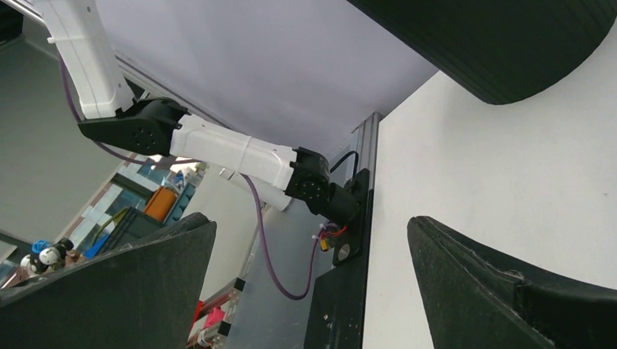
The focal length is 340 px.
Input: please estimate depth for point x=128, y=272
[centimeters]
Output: 8.3 cm.
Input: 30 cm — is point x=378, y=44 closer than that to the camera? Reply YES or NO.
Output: NO.
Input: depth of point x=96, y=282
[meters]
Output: 0.073 m.
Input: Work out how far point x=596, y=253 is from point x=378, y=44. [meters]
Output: 0.551 m.
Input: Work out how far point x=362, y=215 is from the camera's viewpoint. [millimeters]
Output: 588 mm.
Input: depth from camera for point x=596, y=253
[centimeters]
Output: 26.0 cm.
